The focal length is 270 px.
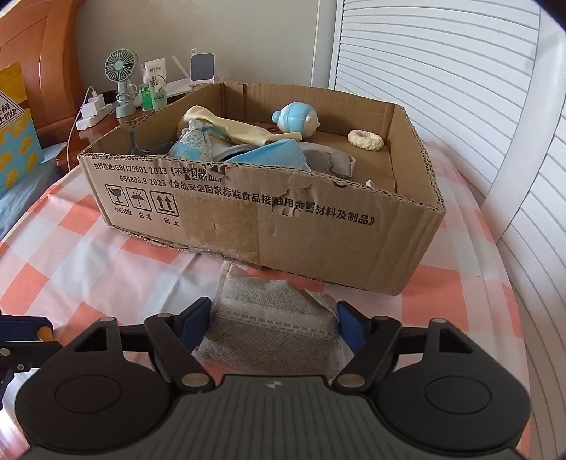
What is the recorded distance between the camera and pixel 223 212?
149 millimetres

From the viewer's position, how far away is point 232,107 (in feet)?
1.10

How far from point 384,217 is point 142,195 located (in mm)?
148

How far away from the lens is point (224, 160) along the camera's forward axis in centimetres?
22.2

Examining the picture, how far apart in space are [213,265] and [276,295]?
5.7 centimetres

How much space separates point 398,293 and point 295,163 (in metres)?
0.12

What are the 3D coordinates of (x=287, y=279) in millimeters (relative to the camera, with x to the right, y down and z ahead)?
(7, 24, 165)

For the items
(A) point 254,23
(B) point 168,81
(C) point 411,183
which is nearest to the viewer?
(C) point 411,183

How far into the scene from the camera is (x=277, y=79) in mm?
790

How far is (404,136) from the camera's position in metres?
0.22

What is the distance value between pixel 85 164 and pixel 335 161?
0.20 metres

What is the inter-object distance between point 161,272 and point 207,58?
24.00 inches

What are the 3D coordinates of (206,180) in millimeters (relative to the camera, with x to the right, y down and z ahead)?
(-37, -33, 135)

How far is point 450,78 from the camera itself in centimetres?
29.4

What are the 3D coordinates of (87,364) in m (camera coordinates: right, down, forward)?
(-0.054, 0.035, 0.055)

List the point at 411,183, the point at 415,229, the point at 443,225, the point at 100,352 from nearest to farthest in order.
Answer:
the point at 100,352 < the point at 415,229 < the point at 411,183 < the point at 443,225

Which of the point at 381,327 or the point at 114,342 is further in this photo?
the point at 381,327

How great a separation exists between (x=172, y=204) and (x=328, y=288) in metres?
0.11

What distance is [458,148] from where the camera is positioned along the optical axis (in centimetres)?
32.2

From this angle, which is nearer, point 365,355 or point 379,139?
point 365,355

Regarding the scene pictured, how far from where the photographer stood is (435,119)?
359 mm

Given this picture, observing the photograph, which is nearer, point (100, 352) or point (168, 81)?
point (100, 352)

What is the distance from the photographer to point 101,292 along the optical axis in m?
0.16
